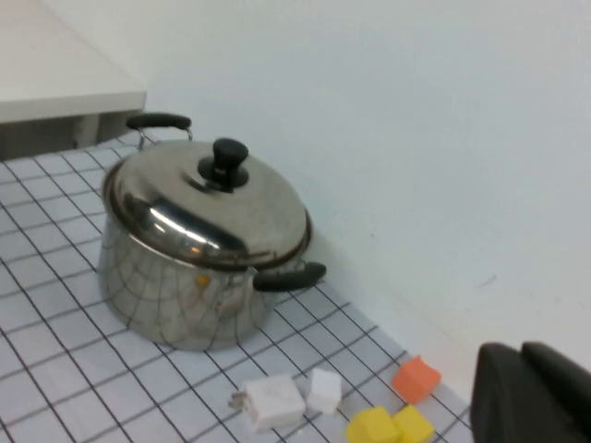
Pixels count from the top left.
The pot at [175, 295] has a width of 21 cm.
